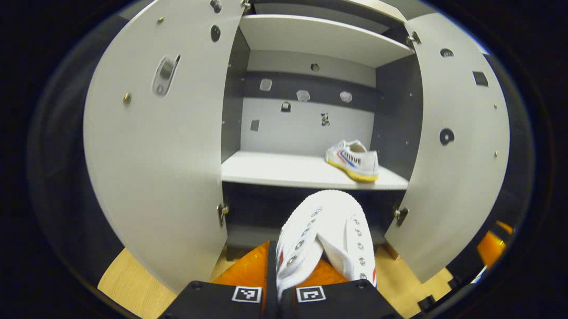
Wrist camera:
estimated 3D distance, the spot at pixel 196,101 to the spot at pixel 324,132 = 469 millimetres
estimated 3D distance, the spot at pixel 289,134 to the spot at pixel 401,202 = 439 millimetres
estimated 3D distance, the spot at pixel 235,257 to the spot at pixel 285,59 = 771 millimetres
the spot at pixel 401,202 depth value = 361 millimetres
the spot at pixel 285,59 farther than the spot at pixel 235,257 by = 71 millimetres
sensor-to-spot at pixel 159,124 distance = 129 millimetres
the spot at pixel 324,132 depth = 584 millimetres
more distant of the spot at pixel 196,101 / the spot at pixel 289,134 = the spot at pixel 289,134
